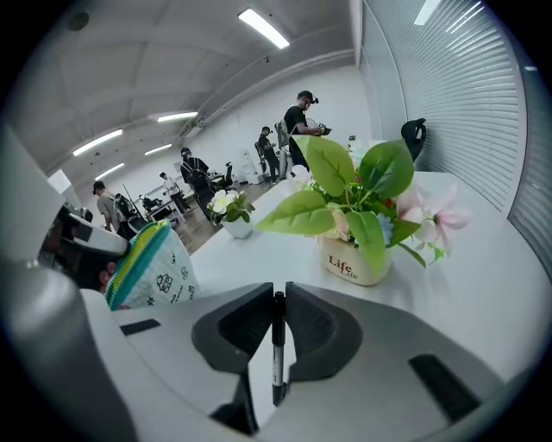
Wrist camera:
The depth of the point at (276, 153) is 334.9 cm.
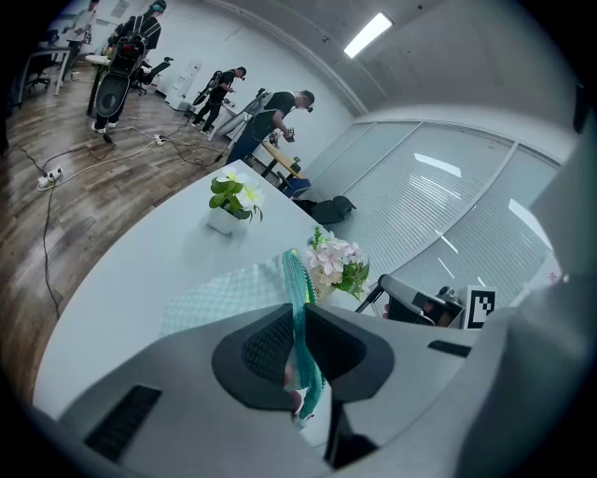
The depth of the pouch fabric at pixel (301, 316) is 10.0 cm.
